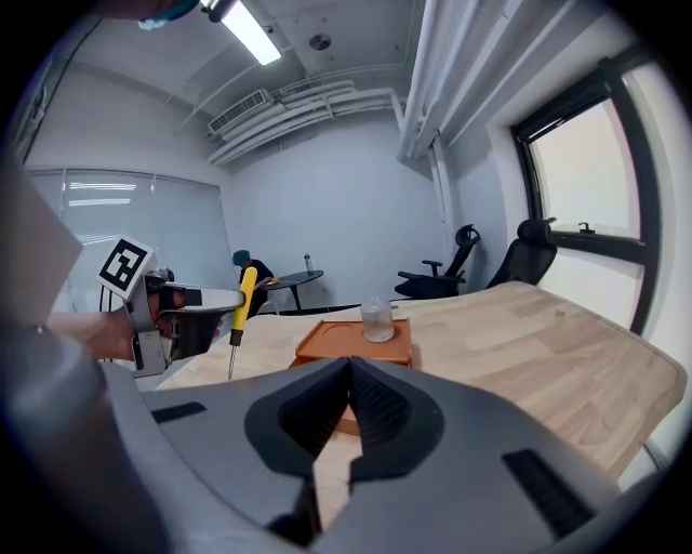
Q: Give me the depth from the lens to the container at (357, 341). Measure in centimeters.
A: about 34.8 cm
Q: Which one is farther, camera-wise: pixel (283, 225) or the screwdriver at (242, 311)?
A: pixel (283, 225)
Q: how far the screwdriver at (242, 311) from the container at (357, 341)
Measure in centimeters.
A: about 24.3 cm
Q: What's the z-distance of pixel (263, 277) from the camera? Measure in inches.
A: about 79.5 in
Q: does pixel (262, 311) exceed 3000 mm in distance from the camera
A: no
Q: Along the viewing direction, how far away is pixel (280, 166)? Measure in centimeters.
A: about 202.6 cm
